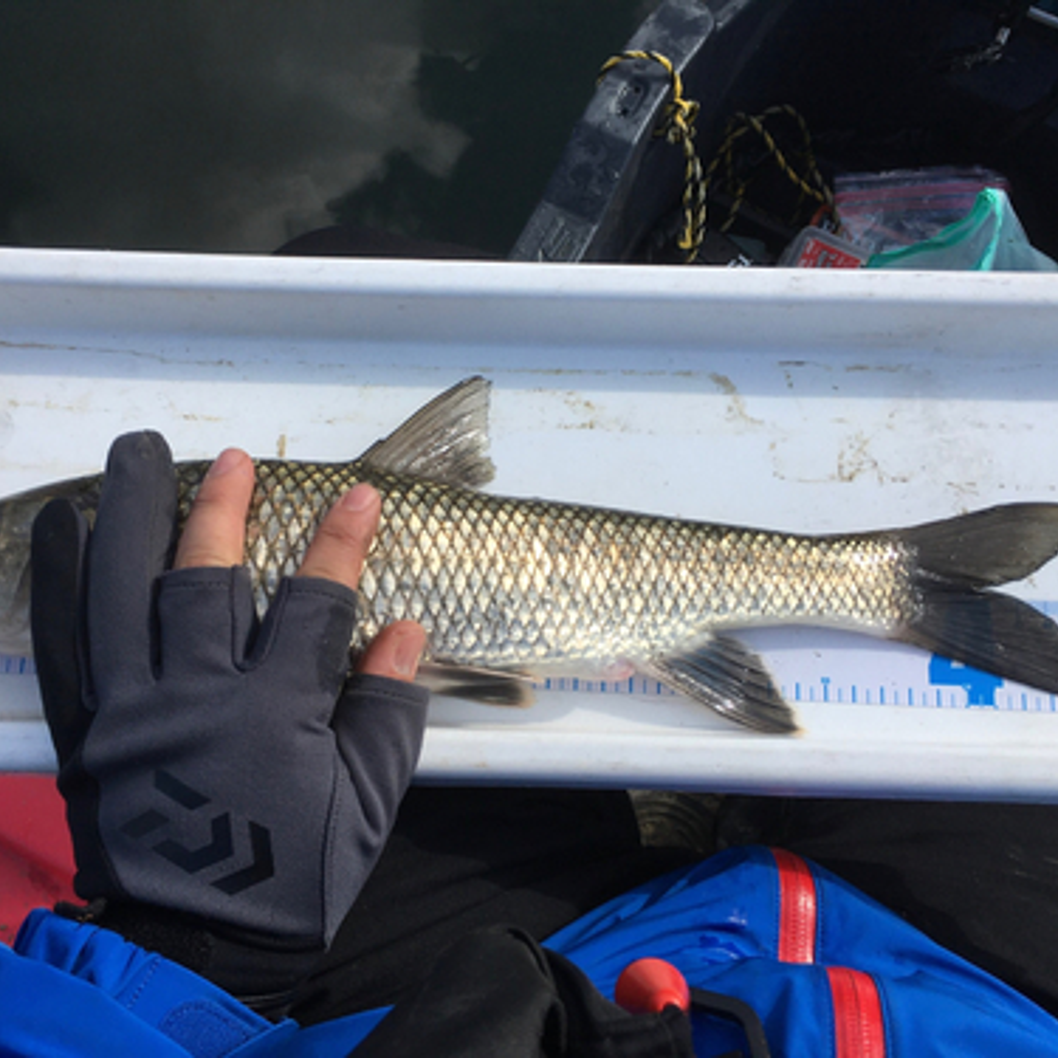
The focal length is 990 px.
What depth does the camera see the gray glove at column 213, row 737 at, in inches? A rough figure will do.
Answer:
13
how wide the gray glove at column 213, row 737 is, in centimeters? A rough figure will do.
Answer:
12
